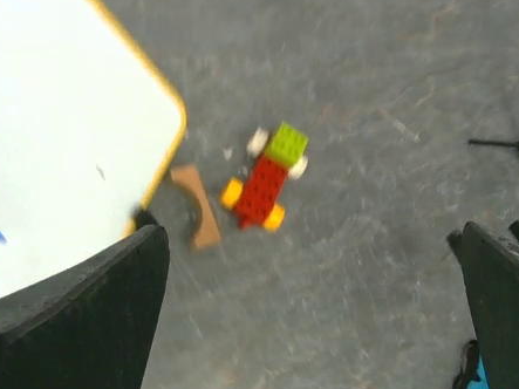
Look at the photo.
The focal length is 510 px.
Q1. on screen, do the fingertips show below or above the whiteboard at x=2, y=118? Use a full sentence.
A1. In the camera image, the fingertips are below the whiteboard at x=2, y=118.

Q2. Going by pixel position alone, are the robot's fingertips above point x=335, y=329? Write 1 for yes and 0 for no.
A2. 1.

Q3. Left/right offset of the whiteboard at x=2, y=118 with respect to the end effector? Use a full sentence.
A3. The side offset from the fingertips to the whiteboard at x=2, y=118 works out to 0.201 metres left.

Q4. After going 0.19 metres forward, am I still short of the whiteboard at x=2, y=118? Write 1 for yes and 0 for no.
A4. 0

